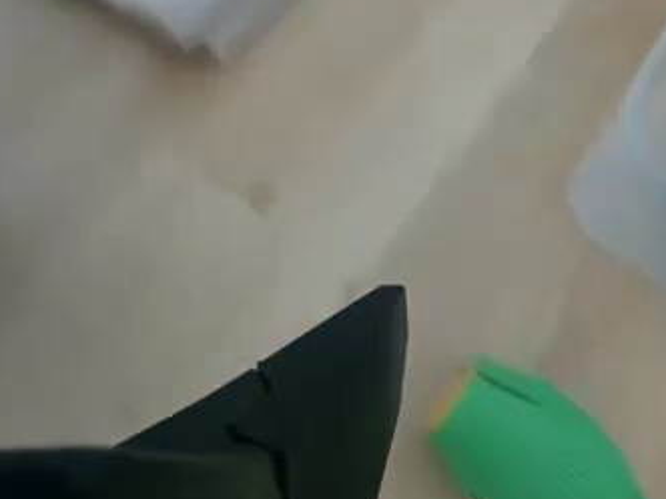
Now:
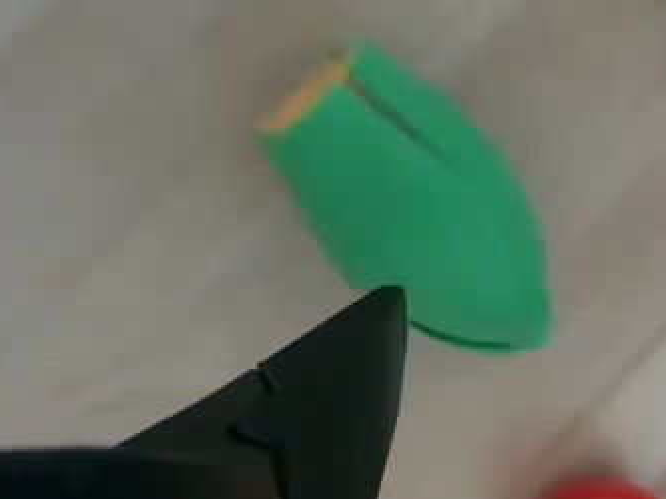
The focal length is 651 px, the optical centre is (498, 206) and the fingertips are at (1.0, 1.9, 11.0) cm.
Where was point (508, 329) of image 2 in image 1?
out of view
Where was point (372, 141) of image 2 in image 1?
[500, 411]
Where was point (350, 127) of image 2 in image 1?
[485, 405]
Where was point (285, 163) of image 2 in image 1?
[446, 447]
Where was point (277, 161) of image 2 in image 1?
[440, 448]
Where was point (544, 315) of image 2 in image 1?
out of view
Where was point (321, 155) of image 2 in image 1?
[470, 434]
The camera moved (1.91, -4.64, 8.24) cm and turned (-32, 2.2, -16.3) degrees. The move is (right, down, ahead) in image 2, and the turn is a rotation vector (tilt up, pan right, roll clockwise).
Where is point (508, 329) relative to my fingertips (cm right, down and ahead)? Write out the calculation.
Same point in image 1: out of view, so can't triangulate
Estimated depth ≈ 17.3 cm
Right of the camera = (x - centre x) · depth / focal length = (508 - 498) · 17.3 / 651 = 0.3 cm
Down from the camera = (y - centre y) · depth / focal length = (329 - 206) · 17.3 / 651 = 3.3 cm
From the fingertips = (right, down, depth) - fingertips = (0.3, 3.3, 17.3) - (1.0, 1.9, 11.0) = (-0.7, 1.4, 6.3) cm
Between the fingers? no
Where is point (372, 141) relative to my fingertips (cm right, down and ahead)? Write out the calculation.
Same point in image 1: (500, 411)
Lens distortion: small
Without the rotation = (500, 411) rotated by (32, -2.2, 16.3) degrees = (470, 31)
Disparity in y = 31 - 141 = -110 px
Pixels from centre = 31 - 206 = -175 px
Depth = (focal length · move down - pixels from centre · move ahead) / disparity = (651 · (-4.64) - (-175) · 8.24) / (-110) = (-3020.64 - (-1442)) / (-110) = -1578.64 / (-110) = 14.4 cm
Right of the camera = (x - centre x) · depth / focal length = (372 - 498) · 14.4 / 651 = -2.8 cm
Down from the camera = (y - centre y) · depth / focal length = (141 - 206) · 14.4 / 651 = -1.4 cm
From the fingertips = (right, down, depth) - fingertips = (-2.8, -1.4, 14.4) - (1.0, 1.9, 11.0) = (-3.8, -3.3, 3.4) cm
Between the fingers? no
